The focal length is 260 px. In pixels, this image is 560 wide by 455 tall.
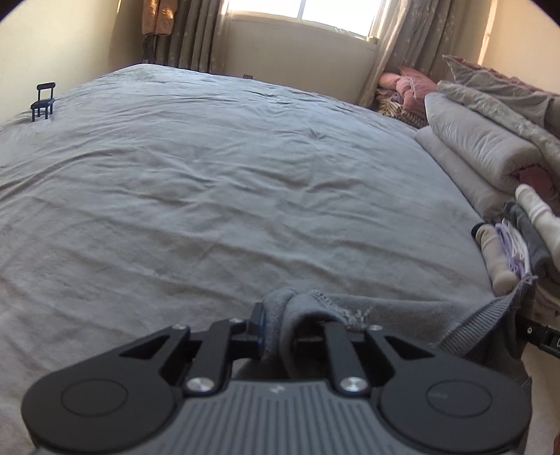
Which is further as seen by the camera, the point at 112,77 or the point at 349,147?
the point at 112,77

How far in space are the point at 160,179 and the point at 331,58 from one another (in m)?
2.09

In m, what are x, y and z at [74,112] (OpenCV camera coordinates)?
(-0.557, -0.370, 0.486)

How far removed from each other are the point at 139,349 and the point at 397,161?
0.69 metres

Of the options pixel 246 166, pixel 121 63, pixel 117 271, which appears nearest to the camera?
pixel 117 271

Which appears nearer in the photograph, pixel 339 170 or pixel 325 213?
pixel 325 213

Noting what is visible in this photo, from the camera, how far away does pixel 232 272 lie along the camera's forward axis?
234 millimetres

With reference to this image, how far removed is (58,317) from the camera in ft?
0.51

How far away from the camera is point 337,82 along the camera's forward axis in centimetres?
181.6

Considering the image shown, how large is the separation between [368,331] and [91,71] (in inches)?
86.39

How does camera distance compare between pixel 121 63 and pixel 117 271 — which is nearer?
pixel 117 271

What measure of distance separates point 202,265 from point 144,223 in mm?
87

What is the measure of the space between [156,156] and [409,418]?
0.43 meters

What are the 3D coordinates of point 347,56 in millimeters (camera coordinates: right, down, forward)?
(578, -1554, 1661)

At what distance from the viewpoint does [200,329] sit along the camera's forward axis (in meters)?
0.19

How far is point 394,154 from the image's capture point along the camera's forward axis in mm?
635

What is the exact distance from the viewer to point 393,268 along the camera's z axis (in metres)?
0.29

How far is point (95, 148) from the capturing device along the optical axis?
34.9cm

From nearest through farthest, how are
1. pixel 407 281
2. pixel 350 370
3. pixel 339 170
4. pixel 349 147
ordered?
pixel 350 370 → pixel 407 281 → pixel 339 170 → pixel 349 147

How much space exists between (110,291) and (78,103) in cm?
78.2

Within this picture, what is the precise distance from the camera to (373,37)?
60.45 inches

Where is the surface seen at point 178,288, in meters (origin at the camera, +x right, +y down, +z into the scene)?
(-0.083, 0.035, 0.209)

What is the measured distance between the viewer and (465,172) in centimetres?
57.2
